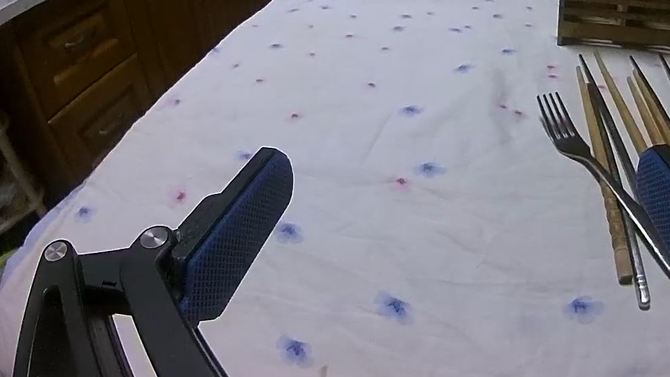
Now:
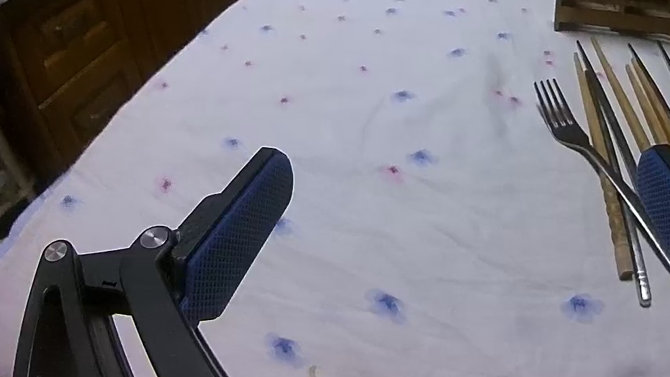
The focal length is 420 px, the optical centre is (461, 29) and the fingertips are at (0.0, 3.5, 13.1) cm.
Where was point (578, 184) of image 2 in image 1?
[579, 190]
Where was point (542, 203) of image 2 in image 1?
[544, 209]
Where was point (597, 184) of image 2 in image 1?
[598, 191]
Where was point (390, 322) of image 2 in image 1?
[396, 323]
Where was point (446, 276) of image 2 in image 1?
[449, 279]
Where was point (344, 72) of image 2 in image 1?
[352, 87]
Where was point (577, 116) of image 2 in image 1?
[578, 128]
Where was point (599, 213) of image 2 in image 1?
[600, 219]
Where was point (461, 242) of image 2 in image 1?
[465, 246]
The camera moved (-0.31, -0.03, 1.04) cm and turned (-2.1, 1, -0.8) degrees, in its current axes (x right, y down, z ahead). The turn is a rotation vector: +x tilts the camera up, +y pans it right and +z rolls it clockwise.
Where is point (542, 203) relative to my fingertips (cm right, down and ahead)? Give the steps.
Match in image 1: (544, 209)
Lens distortion: too large to triangulate
Estimated depth ≈ 21.9 cm
Right of the camera ≈ 4.6 cm
Down from the camera ≈ 9.8 cm
Offset = (right, down, depth) − fingertips = (4.6, 9.8, 21.9) − (0.0, 3.5, 13.1) = (4.6, 6.3, 8.8) cm
Is that point where the fingertips would close? no
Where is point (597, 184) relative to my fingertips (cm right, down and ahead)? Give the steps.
Match in image 1: (598, 191)
Lens distortion: noticeable, but triangulation still works here
Corrected for the turn = (598, 191) rotated by (2.1, -1, 0.8) degrees = (586, 175)
Shift in x = 586 − 597 = -11 px
Pixels from centre = 586 − 461 = 125 px
Depth = (focal length × move right − pixels from centre × move ahead) / shift = (420 × (-0.31) − 125 × 1.04) / (-11) = (-130.2 − 130) / (-11) = -260.2 / (-11) = 23.7 cm
Right of the camera ≈ 8.4 cm
Down from the camera ≈ 9.5 cm
Offset = (right, down, depth) − fingertips = (8.4, 9.5, 23.7) − (0.0, 3.5, 13.1) = (8.4, 6.0, 10.6) cm
Is that point where the fingertips would close? no
